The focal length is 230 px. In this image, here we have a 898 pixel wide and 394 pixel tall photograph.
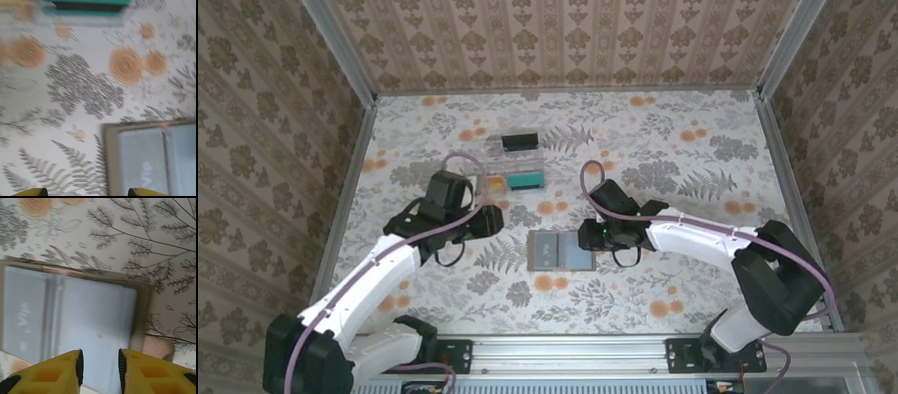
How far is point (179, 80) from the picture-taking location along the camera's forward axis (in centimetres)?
28.7

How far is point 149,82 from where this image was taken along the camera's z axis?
266mm

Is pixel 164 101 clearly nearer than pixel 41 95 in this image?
No

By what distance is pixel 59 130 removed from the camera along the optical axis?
21.1 cm

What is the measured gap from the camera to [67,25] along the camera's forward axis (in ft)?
0.761

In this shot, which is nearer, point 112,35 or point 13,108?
point 13,108

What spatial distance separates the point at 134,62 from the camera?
0.856ft

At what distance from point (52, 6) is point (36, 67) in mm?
59

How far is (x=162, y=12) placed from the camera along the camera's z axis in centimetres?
29.2

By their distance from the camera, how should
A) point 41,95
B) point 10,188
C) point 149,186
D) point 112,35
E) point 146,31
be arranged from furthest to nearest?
point 146,31
point 112,35
point 149,186
point 41,95
point 10,188

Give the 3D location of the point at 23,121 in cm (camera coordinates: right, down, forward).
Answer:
(-6.6, 2.1, 19.8)

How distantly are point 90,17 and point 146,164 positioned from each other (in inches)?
6.44

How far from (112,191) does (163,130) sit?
88 mm

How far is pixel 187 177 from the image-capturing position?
0.847 feet

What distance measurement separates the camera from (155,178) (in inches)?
9.41

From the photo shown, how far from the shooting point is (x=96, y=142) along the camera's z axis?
225mm

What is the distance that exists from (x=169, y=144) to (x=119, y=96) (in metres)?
0.077

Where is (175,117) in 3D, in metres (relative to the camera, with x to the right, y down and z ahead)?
(0.091, 0.023, 0.275)

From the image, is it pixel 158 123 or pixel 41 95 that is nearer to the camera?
pixel 41 95

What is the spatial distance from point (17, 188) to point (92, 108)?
101 millimetres

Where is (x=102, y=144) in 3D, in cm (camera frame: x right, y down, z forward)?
(0.4, 4.7, 22.7)

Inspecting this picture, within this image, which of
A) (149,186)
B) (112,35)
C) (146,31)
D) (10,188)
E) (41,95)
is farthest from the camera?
(146,31)

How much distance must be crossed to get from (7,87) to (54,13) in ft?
0.276
